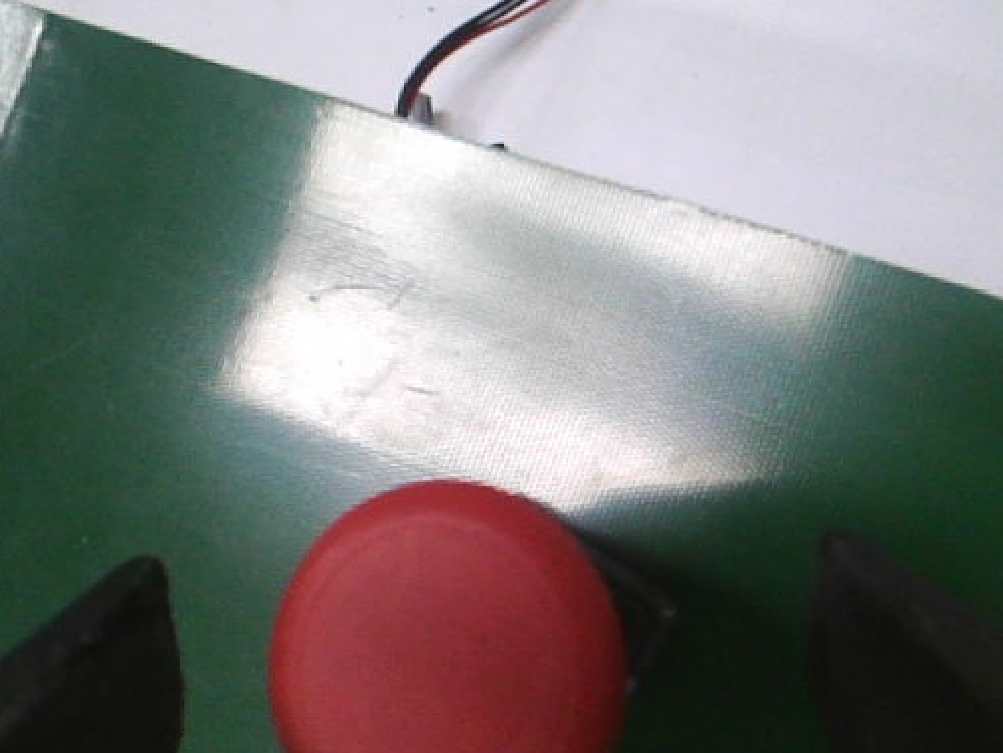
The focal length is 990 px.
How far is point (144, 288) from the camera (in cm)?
20.1
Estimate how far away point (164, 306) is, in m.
0.199
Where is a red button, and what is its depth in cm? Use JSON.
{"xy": [449, 683], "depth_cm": 10.2}
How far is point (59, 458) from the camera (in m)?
0.197
